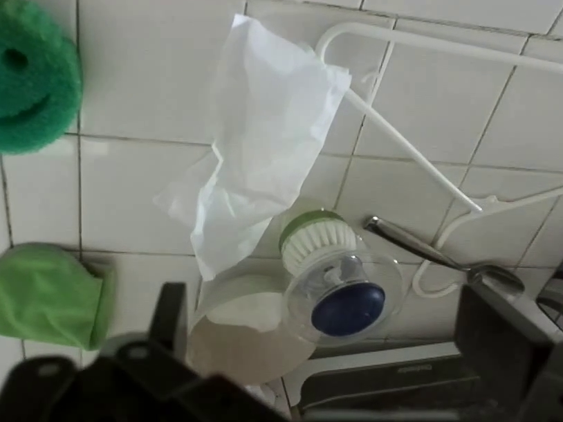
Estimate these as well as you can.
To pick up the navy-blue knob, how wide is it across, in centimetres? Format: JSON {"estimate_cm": 5.7}
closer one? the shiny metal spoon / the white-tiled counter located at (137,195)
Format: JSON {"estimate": "white-tiled counter"}
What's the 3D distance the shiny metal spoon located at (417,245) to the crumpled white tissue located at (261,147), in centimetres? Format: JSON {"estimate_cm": 20.1}
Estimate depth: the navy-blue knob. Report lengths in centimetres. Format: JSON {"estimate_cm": 37.3}
